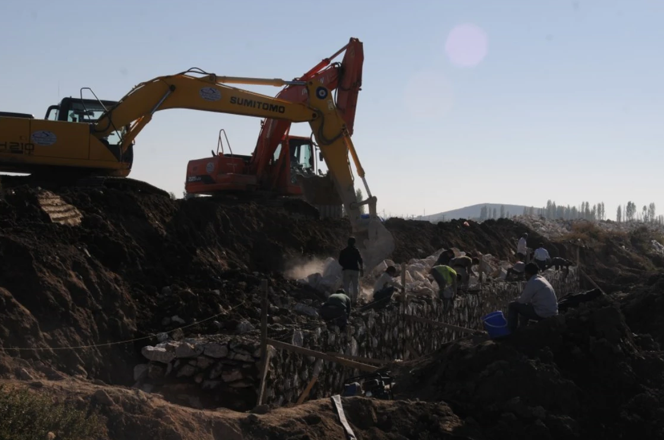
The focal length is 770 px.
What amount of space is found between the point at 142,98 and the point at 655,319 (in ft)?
33.2

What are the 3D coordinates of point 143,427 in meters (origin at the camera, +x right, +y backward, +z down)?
(-1.40, -5.71, 1.54)

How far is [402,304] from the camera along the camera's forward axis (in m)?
12.4

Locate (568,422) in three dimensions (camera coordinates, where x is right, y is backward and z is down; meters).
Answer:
(2.30, -7.47, 1.97)

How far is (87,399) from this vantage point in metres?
5.81

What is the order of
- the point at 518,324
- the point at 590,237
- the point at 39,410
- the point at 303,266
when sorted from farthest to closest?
the point at 590,237, the point at 303,266, the point at 518,324, the point at 39,410

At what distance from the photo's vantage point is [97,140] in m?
14.2

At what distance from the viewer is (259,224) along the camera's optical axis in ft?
58.3

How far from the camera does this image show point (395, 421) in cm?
698

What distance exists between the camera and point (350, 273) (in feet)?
45.3

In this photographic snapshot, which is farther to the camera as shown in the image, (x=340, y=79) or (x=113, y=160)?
(x=340, y=79)

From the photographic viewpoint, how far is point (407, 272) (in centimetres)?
1739

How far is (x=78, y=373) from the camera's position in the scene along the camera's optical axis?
8858 millimetres

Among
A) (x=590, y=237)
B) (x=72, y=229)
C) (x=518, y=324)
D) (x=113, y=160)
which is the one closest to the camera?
(x=518, y=324)

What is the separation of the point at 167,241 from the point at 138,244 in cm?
86

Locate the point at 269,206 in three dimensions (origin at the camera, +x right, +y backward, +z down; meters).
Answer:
(-1.61, -19.71, -0.35)

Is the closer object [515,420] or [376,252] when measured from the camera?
[515,420]

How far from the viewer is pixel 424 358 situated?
8.94 metres

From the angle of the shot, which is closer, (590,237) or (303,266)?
(303,266)

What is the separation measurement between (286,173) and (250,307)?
7.37m

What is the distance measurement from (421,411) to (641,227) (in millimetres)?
43142

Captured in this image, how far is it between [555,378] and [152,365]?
4731 mm

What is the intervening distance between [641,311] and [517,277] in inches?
270
